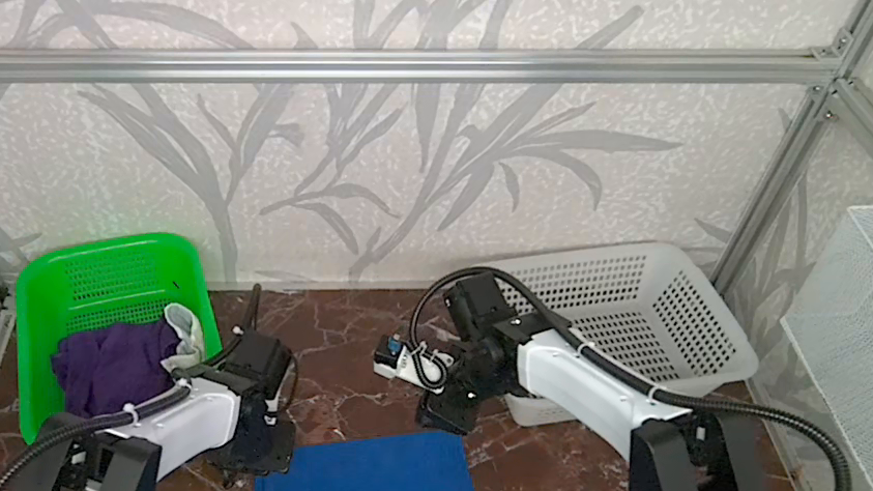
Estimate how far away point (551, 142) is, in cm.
108.9
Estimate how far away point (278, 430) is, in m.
0.943
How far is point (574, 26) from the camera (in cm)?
95.5
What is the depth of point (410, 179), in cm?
113.1
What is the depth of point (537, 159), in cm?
110.7
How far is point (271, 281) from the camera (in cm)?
128.4
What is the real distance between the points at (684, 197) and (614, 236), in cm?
11.5
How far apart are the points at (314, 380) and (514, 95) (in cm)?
48.4
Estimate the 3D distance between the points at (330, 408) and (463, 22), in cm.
53.6
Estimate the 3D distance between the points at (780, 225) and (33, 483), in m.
1.101
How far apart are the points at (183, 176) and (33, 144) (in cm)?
21.1
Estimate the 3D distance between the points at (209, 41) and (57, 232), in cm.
41.5
